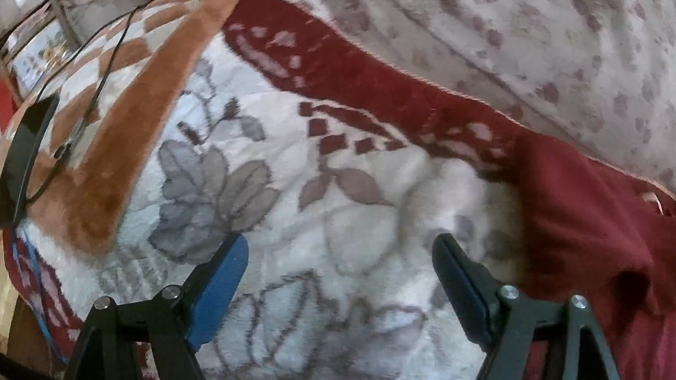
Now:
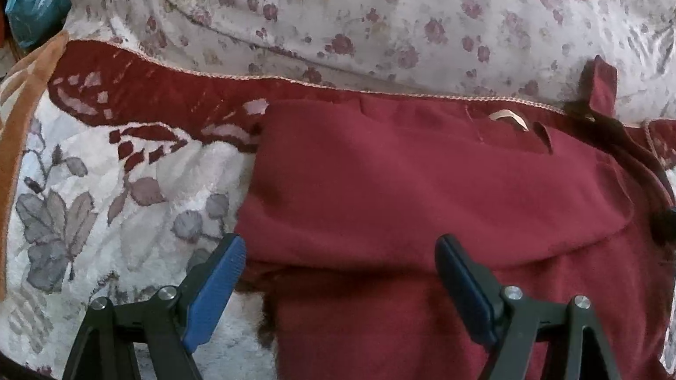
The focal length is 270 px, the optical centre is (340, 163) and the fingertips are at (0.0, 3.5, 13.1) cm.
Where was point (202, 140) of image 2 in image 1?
[426, 149]
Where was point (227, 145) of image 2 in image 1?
[468, 166]
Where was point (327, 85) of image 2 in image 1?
[526, 125]
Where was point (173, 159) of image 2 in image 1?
[393, 159]
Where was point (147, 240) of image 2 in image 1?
[373, 245]
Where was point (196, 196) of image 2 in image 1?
[446, 214]
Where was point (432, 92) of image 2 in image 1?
[603, 159]
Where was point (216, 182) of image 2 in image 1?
[463, 204]
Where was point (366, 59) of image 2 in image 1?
[565, 113]
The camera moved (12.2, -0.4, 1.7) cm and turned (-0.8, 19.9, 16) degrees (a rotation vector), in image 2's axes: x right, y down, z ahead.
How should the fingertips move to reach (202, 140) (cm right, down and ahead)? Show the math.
Match in image 1: (426, 149)
Lens distortion: too large to triangulate
Depth by eye ≈ 23.9 cm
Right of the camera ≈ -13.6 cm
Down from the camera ≈ -2.2 cm
From the fingertips = (right, down, depth) − fingertips = (-13.6, -2.2, 23.9) − (0.0, 3.5, 13.1) = (-13.6, -5.7, 10.8) cm
Is that point where the fingertips would close? no
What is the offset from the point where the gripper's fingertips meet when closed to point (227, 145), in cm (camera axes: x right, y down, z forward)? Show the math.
Match in image 1: (468, 166)
Lens distortion: too large to triangulate
Depth by eye ≈ 21.2 cm
Right of the camera ≈ -9.5 cm
Down from the camera ≈ -1.5 cm
From the fingertips = (right, down, depth) − fingertips = (-9.5, -1.5, 21.2) − (0.0, 3.5, 13.1) = (-9.5, -5.0, 8.1) cm
Is that point where the fingertips would close? no
